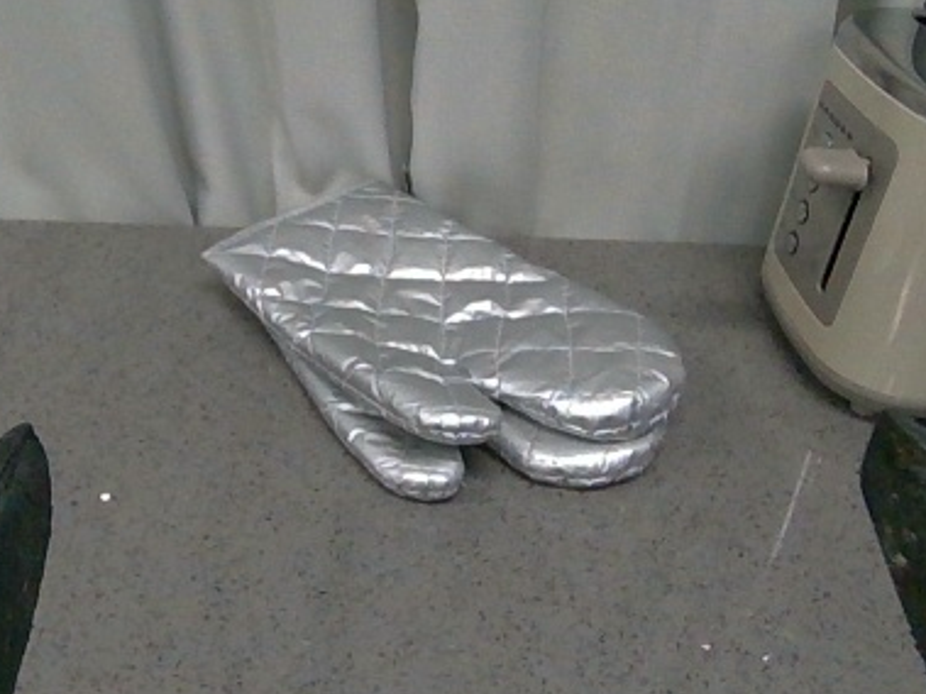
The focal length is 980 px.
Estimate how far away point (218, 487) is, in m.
0.486
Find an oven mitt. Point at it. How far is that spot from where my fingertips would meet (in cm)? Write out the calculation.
Where the fingertips would meet: at (451, 445), depth ≈ 10.2 cm
Oven mitt: at (416, 316), depth ≈ 56.3 cm
Forward = object depth - fingertip depth = 56.3 - 10.2 = 46.1 cm
Right of the fingertips ≈ 2.6 cm
Down from the fingertips ≈ 0.9 cm
Distance = sqrt(forward^2 + right^2 + down^2) = sqrt(46.1^2 + 2.6^2 + 0.9^2) = 46.2 cm
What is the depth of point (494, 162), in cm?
65.5
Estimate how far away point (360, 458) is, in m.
0.495
